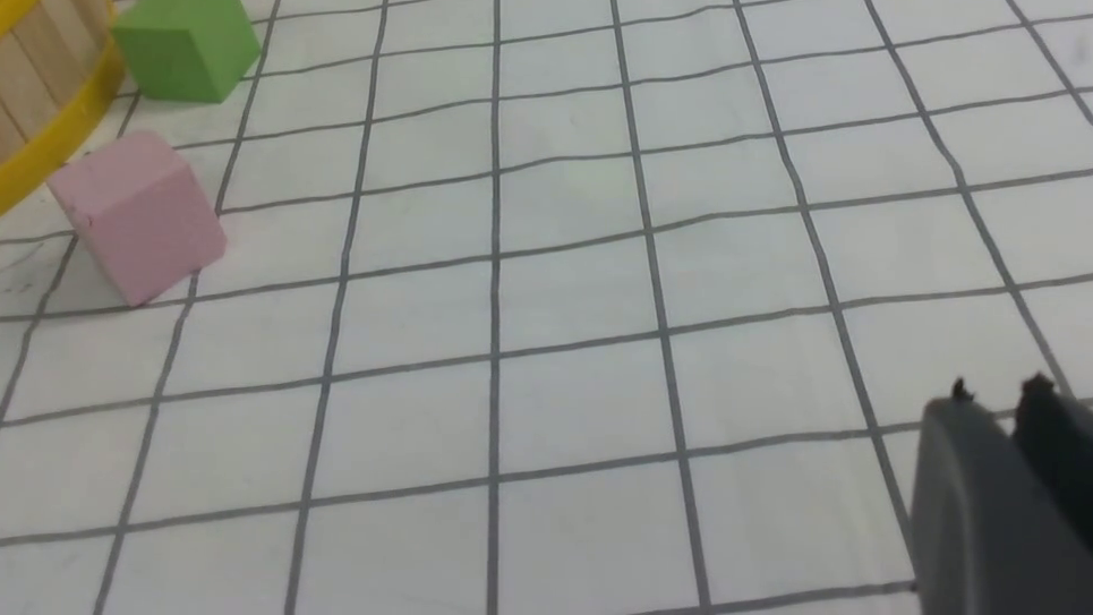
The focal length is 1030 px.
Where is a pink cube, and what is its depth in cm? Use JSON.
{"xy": [142, 213], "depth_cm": 30.5}
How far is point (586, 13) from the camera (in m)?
0.406
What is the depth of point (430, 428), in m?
0.270
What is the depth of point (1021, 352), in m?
0.262
